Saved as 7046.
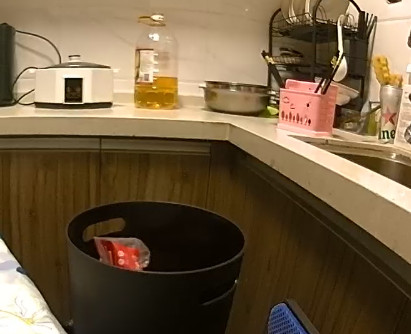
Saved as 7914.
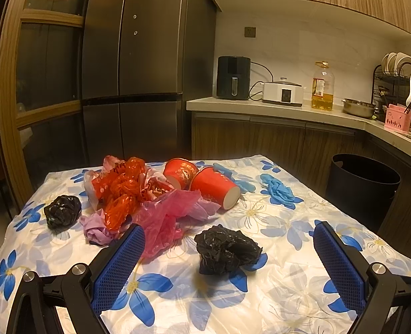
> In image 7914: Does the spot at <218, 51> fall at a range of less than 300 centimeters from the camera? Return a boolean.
True
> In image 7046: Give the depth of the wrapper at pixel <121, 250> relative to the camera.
45.0 centimeters.
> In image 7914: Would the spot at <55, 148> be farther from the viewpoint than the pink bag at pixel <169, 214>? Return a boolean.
True
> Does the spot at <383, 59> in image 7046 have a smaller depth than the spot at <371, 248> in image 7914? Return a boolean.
False
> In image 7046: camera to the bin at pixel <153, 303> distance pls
36.4 centimeters.
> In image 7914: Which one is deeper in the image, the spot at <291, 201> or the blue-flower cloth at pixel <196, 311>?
The spot at <291, 201>.
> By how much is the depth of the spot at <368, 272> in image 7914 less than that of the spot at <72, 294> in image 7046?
35.7 centimeters.
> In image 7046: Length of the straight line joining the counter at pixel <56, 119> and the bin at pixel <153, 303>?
68.3 centimeters.
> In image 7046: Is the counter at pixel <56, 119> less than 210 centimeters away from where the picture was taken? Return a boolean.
True
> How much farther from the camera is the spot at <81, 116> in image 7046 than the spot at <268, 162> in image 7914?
22.4 centimeters.
